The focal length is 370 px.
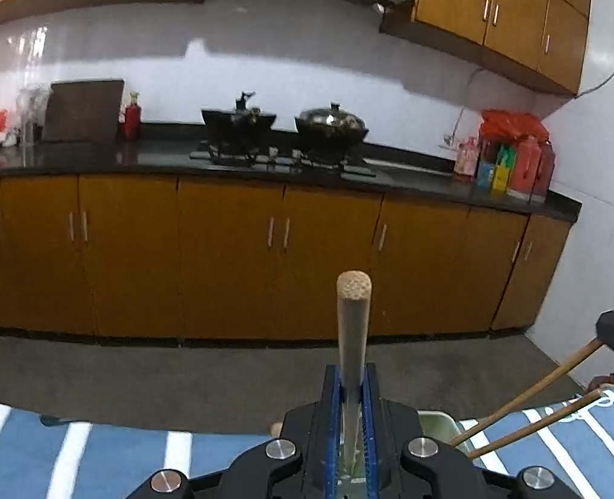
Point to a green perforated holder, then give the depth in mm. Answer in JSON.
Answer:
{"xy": [437, 424], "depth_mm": 280}

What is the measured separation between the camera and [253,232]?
1.346 meters

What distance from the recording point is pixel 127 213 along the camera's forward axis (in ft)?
3.976

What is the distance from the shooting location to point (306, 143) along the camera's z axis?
1.551 meters

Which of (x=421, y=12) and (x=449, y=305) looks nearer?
(x=421, y=12)

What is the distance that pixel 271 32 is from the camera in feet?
5.150

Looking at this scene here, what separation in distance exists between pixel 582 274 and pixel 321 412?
81.61 inches

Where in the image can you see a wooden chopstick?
(351, 325)

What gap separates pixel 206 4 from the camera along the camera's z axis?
1.452 meters

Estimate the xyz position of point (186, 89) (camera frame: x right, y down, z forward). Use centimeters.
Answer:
(-58.6, -76.0, 159.2)

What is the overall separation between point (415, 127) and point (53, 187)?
1738 mm

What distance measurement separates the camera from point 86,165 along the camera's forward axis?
1122mm

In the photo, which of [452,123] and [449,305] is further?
[452,123]

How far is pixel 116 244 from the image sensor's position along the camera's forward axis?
1.244 m

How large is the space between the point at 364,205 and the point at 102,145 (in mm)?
1173

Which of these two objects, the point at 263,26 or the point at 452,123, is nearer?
the point at 263,26

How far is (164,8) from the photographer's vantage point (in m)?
1.413

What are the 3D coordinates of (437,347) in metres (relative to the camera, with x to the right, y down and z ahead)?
(0.652, 0.487, 1.743)

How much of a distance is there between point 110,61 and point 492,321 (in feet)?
7.754
